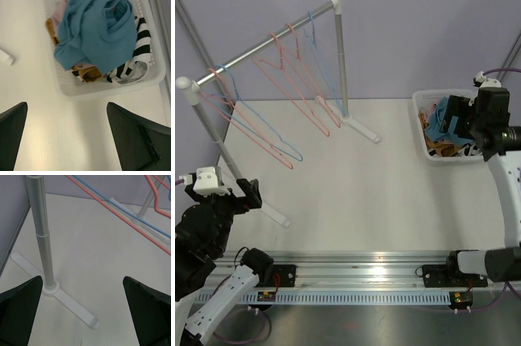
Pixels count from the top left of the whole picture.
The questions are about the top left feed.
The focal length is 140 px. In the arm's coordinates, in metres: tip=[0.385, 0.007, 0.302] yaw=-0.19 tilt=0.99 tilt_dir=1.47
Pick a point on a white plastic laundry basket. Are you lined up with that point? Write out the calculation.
White plastic laundry basket: pixel (113, 90)
Going straight down, the gripper lands at: (81, 103)
Offset right in the image: about 0.084 m
Offset up in the image: about 0.029 m
Image right, in the arm's axes = (cos(yaw), sin(yaw)) = (cos(-0.19), sin(-0.19)) = (0.982, -0.189)
Image up, in the arm's axes = (-sin(yaw), cos(yaw)) = (0.189, 0.982)
Move = offset right * image right + offset up * image up = 0.084 * (0.982, -0.189) + 0.029 * (0.189, 0.982) = (0.088, 0.013) m
Target = tip + move = (0.385, 0.007) + (0.088, 0.013) = (0.473, 0.020) m
Length of the move = sqrt(0.088^2 + 0.013^2) = 0.089 m
Lined up (within 0.02 m)? 0.089 >= 0.02, so no
